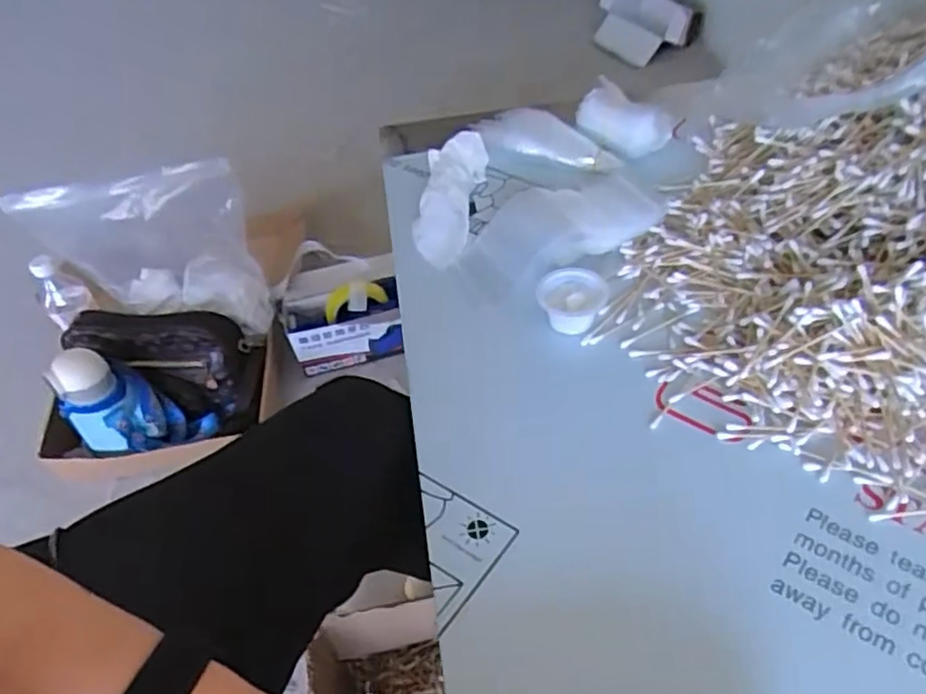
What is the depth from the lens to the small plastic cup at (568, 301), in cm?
52.5
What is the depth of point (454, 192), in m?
0.601
